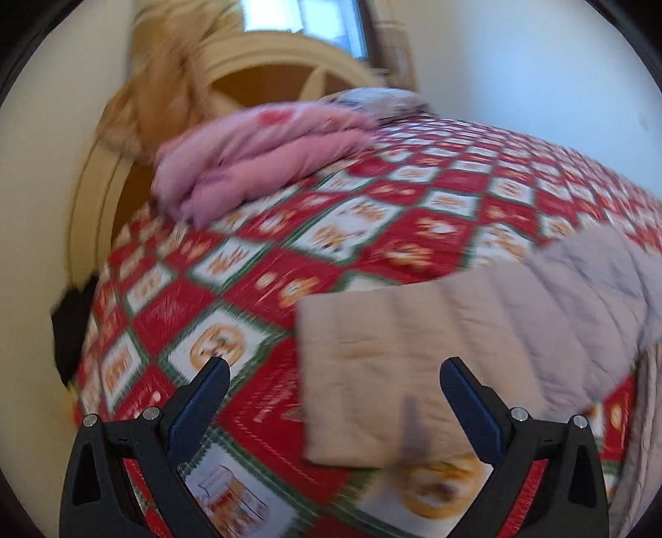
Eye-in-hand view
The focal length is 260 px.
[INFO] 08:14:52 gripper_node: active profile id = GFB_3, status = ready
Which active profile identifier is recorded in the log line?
The recorded active profile identifier is GFB_3.

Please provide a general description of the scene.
The photo shows a bedroom in which a bed with a curved headboard stands beside pale walls and a curtained window. Various soft items rest on its patterned cover. Two dark gripper jaws extend into the view from the bottom edge.

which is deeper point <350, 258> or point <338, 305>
Point <350, 258>.

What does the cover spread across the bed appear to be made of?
It appears to be made of printed fabric.

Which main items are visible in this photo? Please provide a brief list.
Bed, patterned cover, folded pink bedding, pillow, quilted item, curtains, window, gripper jaws

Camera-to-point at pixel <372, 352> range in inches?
Roughly 6.1 inches.

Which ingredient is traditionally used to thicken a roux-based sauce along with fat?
Flour

